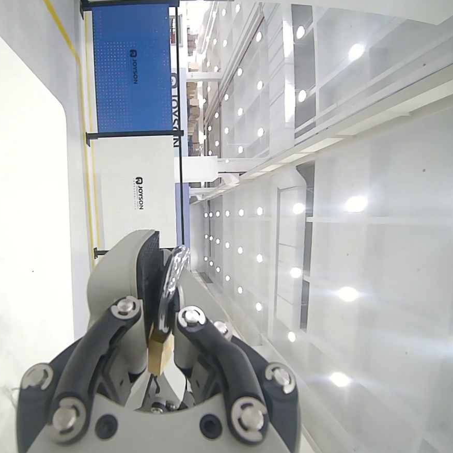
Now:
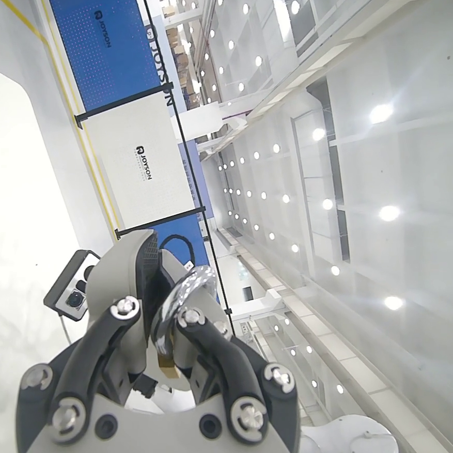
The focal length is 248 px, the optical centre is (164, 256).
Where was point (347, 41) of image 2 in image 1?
[340, 136]
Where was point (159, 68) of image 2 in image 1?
[174, 113]
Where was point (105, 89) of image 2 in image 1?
[121, 118]
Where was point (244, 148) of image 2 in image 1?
[231, 203]
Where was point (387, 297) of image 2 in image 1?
[334, 372]
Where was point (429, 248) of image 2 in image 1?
[378, 333]
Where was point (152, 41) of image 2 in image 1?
[174, 87]
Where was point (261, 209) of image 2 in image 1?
[235, 262]
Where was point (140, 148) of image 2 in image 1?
[139, 179]
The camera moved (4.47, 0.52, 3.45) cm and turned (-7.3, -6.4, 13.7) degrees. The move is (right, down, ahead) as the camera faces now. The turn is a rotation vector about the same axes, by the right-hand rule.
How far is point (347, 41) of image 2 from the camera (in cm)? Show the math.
Match in image 1: (340, 136)
Lens distortion: too large to triangulate
Depth by eye: about 443.5 cm
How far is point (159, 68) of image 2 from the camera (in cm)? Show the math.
Match in image 1: (174, 113)
Lens distortion: too large to triangulate
Depth by eye: about 272.2 cm
